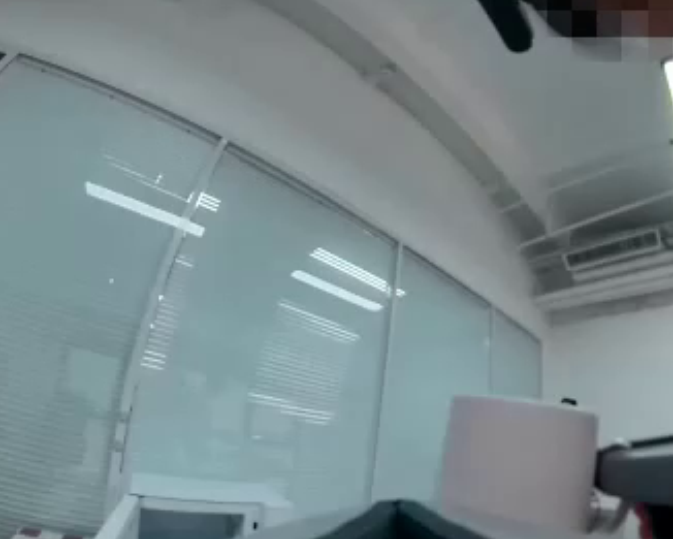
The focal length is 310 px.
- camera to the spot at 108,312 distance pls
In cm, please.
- ~108.3 centimetres
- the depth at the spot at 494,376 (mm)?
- ~2402 millimetres
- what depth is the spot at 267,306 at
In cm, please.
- ~147.4 centimetres
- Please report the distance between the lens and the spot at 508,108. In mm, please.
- ~2316 millimetres
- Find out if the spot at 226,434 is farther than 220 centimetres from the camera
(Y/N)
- N
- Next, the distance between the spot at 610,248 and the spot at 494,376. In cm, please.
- ~206.4 centimetres
